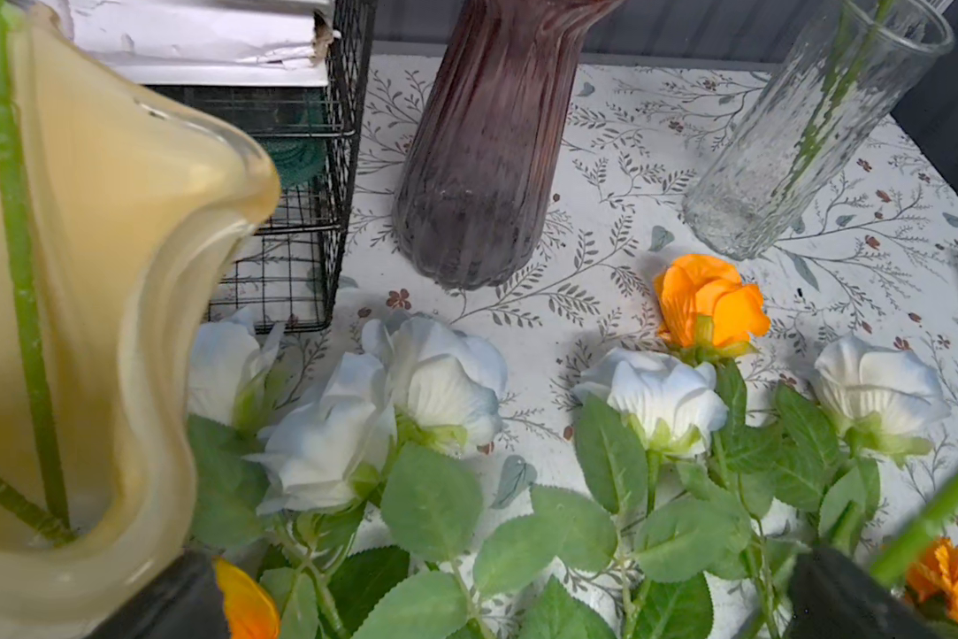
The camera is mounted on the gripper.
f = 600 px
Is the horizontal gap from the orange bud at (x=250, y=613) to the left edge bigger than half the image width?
No.
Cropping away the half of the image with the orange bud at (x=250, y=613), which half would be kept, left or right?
Right.
